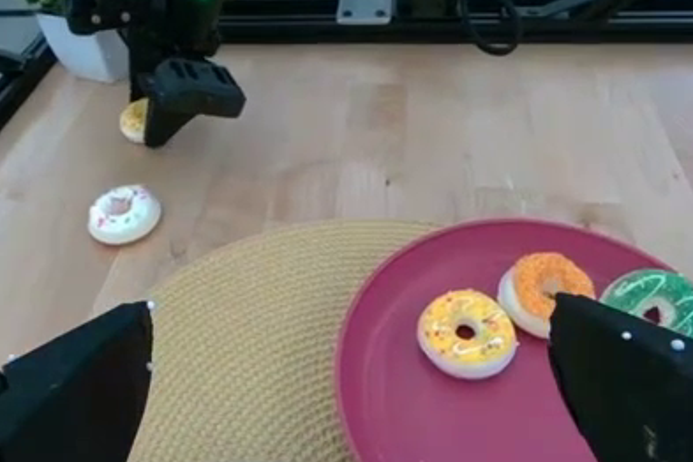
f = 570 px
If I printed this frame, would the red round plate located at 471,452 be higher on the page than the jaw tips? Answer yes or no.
No.
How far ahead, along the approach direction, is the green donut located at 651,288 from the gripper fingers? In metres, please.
0.160 metres forward.
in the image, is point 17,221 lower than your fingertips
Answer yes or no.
No.
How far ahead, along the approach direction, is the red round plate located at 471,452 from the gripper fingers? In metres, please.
0.112 metres forward.
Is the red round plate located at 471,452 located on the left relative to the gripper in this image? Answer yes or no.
No.
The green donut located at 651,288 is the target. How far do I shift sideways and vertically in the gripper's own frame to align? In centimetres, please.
The sideways and vertical offset from the gripper's axis to the green donut located at 651,288 is 17.0 centimetres to the right and 7.8 centimetres down.
